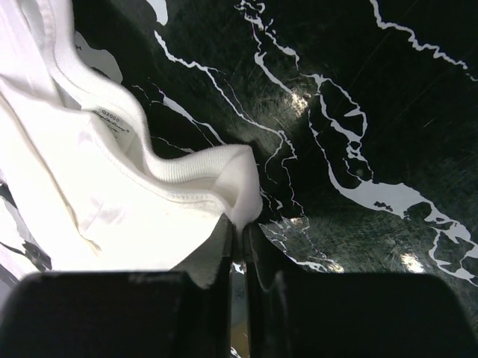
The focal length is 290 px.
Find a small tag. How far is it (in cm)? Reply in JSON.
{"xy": [122, 130], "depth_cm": 15.1}
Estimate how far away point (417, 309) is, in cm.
3.2
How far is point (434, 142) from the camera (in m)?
0.089
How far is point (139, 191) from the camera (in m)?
0.161
